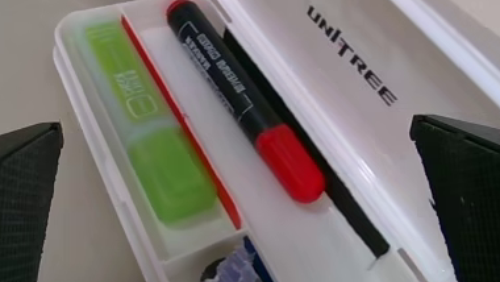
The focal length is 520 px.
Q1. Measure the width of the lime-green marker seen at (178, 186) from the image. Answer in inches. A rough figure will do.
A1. 1 inch.

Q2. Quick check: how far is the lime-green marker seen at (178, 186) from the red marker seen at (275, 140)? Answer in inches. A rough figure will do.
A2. 2 inches.

